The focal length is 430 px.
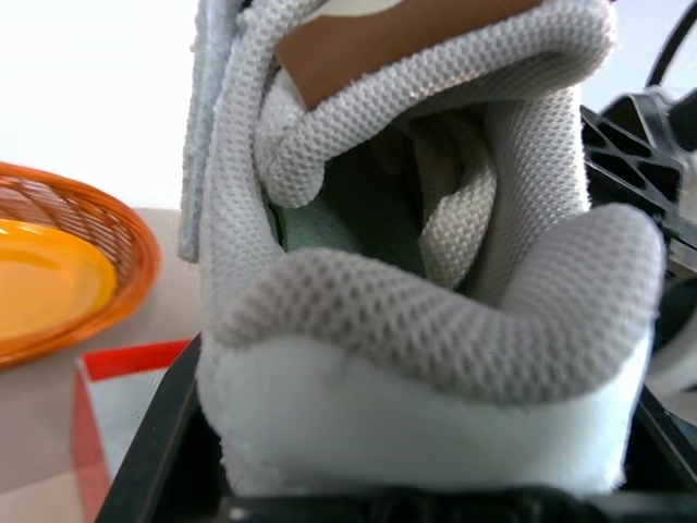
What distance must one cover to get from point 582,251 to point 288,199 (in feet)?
0.14

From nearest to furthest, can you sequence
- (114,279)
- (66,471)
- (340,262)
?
(340,262) < (66,471) < (114,279)

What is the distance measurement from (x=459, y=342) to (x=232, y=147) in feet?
0.13

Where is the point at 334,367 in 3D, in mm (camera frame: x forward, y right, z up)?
(53, -1, -13)

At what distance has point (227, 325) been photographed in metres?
0.06

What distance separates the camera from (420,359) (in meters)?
0.05

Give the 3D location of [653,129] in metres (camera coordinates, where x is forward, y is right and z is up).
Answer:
(0.141, 0.104, 0.045)

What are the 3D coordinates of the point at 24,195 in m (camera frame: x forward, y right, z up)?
(0.416, -0.317, 0.066)

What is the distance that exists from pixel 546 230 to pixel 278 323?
4.2cm

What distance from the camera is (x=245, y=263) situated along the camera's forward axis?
0.204ft

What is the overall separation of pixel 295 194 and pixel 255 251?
0.01 meters

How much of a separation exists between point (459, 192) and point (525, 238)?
0.01m

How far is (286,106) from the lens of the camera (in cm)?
5.7

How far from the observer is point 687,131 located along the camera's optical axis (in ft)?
0.45

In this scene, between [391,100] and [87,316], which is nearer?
[391,100]

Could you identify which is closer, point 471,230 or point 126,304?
point 471,230

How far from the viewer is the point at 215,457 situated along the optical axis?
0.223 feet

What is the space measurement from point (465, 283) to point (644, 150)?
2.81 inches

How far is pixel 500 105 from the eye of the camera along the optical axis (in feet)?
0.21

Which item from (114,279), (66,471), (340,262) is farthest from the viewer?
(114,279)

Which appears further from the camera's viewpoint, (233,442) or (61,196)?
(61,196)

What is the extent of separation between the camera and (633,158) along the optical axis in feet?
0.33

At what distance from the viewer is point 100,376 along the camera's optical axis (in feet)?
0.85
